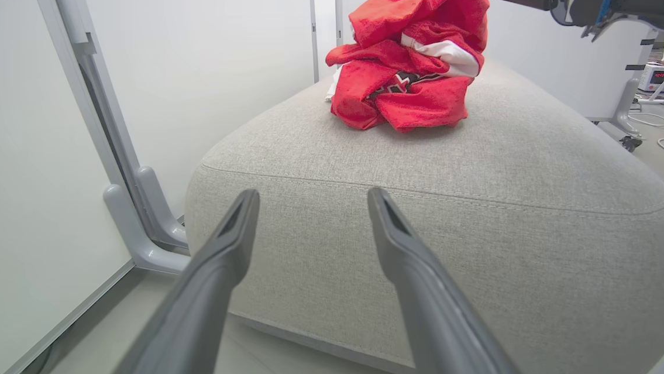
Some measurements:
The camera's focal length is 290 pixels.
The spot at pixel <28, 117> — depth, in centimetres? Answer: 37.6 cm
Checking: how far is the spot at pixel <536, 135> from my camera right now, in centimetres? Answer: 30.5 cm
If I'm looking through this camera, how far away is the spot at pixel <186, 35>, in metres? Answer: 0.638 m
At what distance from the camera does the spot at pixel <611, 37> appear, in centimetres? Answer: 103.4 cm
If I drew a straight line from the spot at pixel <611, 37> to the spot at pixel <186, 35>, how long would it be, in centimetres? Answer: 146.8 cm
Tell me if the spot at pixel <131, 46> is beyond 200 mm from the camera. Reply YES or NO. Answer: YES
